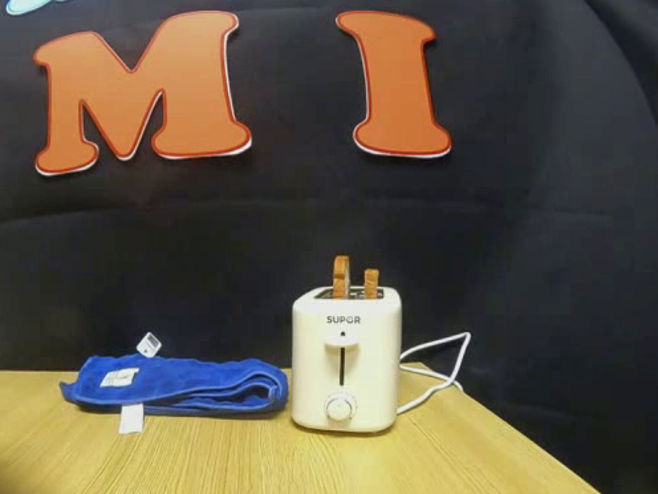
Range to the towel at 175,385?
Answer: 49.7 cm
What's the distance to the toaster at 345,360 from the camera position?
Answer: 42.0 cm
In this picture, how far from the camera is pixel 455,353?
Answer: 65.1 cm
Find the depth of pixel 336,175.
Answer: 62.7 cm
